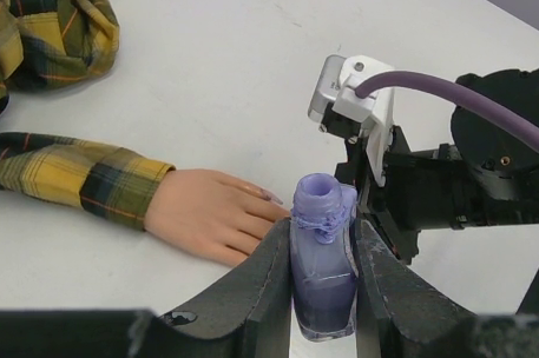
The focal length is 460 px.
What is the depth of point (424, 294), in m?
0.089
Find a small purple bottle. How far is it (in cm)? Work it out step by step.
Location: (322, 264)
Edge pixels: (323, 174), (323, 339)
Size in pixels = 339 - 174 = 165 px
Actual size ≈ 4.6 cm
Distance = focal length * actual size / size in pixels = 460 * 4.6 / 165 = 12.8 cm
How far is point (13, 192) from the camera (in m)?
0.422
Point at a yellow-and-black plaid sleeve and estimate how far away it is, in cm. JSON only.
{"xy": [34, 27], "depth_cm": 46.2}
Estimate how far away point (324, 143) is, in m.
0.520
